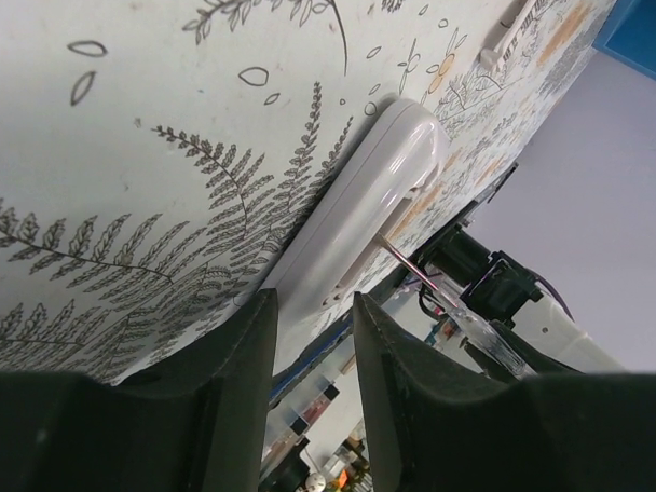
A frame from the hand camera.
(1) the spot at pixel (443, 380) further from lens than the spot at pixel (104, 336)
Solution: no
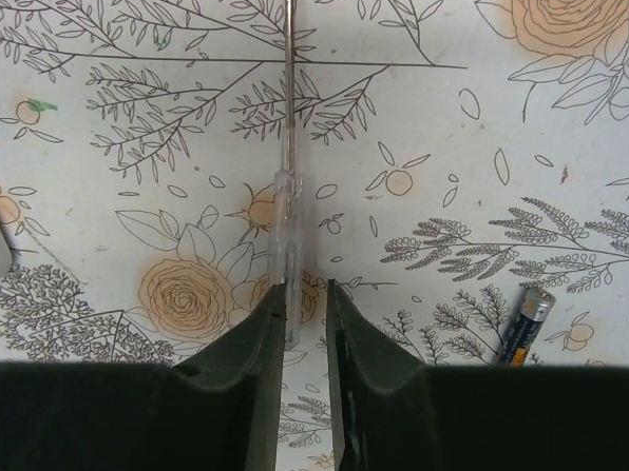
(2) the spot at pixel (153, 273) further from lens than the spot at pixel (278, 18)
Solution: yes
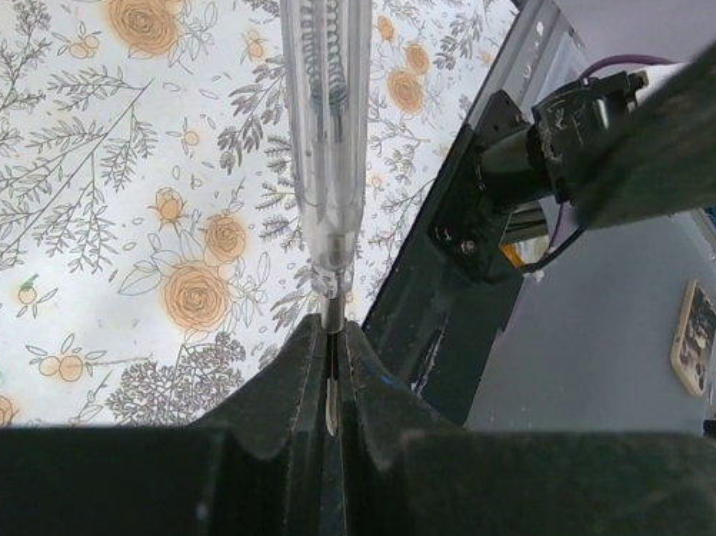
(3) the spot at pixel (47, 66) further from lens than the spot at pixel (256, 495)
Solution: yes
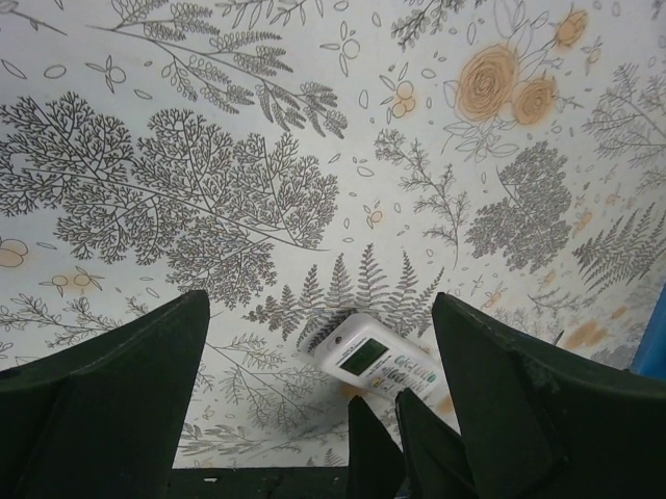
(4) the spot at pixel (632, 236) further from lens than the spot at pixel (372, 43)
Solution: yes
